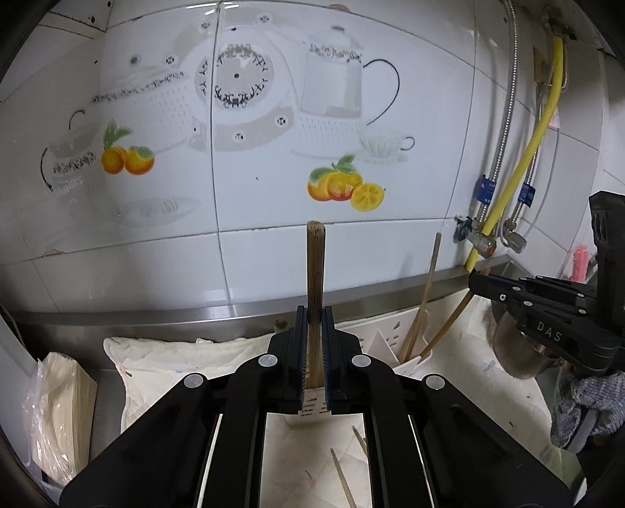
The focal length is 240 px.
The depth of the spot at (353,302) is 0.342 meters.
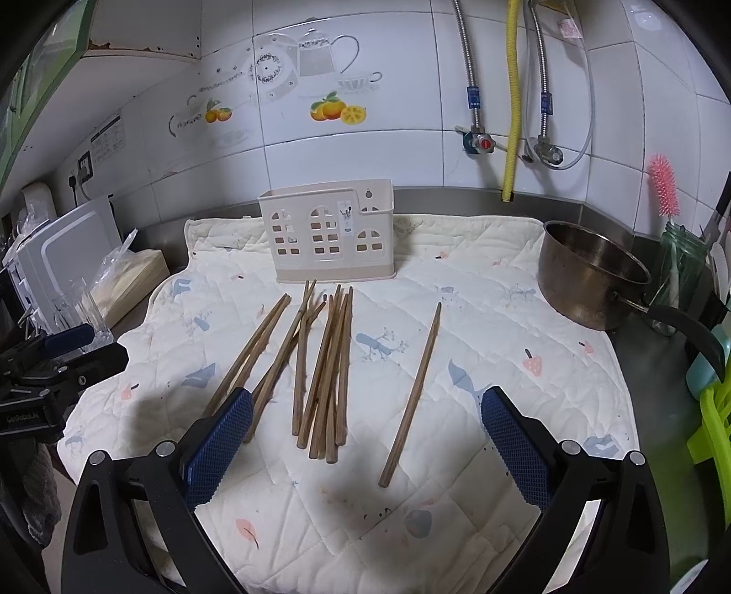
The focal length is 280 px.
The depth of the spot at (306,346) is 0.309 meters.
